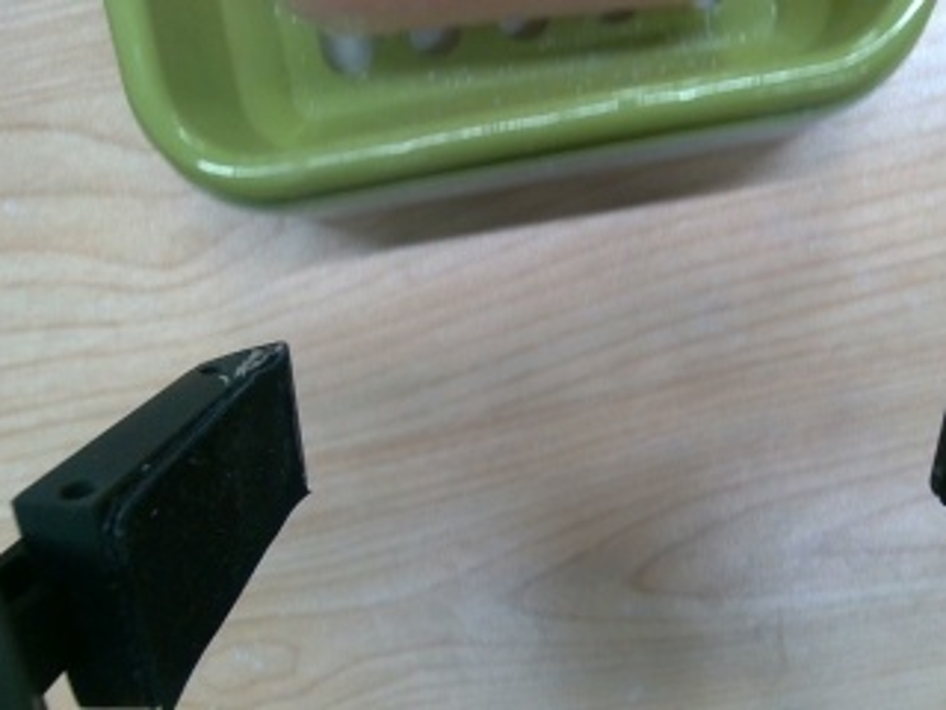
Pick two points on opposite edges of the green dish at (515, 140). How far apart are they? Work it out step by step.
Actual span: about 11.6 cm
Opposite edges: (131, 102), (838, 102)
Span in the image = 838 - 131 = 707 px
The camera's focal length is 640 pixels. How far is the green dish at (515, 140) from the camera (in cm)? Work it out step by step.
Depth = focal length * actual span / span in the image = 640 * 11.6 / 707 = 10.5 cm
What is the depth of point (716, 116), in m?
0.106
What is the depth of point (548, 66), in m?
0.129
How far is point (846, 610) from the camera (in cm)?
14.7
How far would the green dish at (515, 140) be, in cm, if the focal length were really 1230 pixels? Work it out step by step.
Depth = focal length * actual span / span in the image = 1230 * 11.6 / 707 = 20.2 cm
